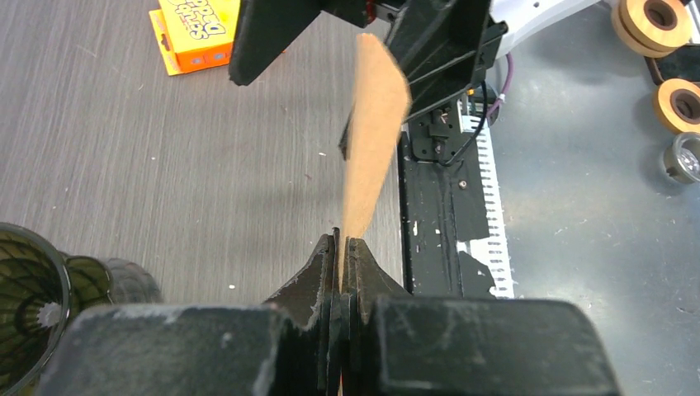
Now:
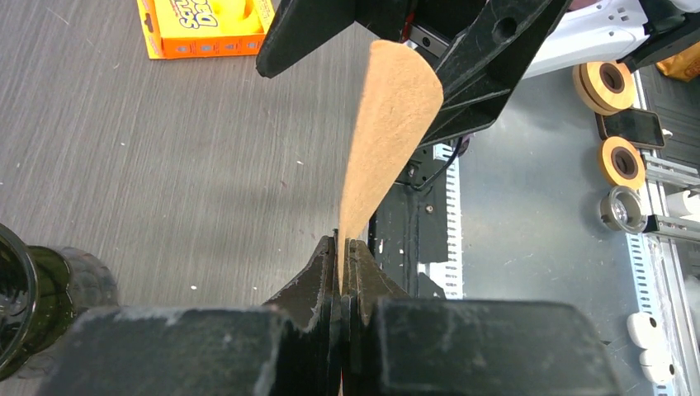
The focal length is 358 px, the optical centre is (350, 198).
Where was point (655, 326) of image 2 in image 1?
out of view
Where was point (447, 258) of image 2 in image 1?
[489, 234]
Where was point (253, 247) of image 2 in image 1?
[284, 243]
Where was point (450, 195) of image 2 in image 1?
[484, 168]
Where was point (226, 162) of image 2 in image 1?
[250, 163]
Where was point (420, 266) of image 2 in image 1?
[459, 244]
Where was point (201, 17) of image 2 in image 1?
[209, 27]
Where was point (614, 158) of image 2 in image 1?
[675, 103]
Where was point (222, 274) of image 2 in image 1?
[257, 271]
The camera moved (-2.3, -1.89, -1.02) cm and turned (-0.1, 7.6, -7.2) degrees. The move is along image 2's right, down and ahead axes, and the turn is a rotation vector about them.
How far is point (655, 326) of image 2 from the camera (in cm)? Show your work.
In image 1: out of view, so can't triangulate
Depth by eye: about 54.5 cm
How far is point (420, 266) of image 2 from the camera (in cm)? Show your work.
In image 1: (459, 244)
Lens distortion: small
With the camera's turn undone = (459, 244) rotated by (0.1, -7.6, 7.2) degrees = (403, 252)
Shift in x = 403 - 420 = -17 px
Pixels from centre = 403 - 350 = 53 px
Depth = (focal length * move right - pixels from centre * move ahead) / shift = (358 * (-2.3) - 53 * (-1.02)) / (-17) = (-823.4 - (-54.06)) / (-17) = -769.34 / (-17) = 45.3 cm
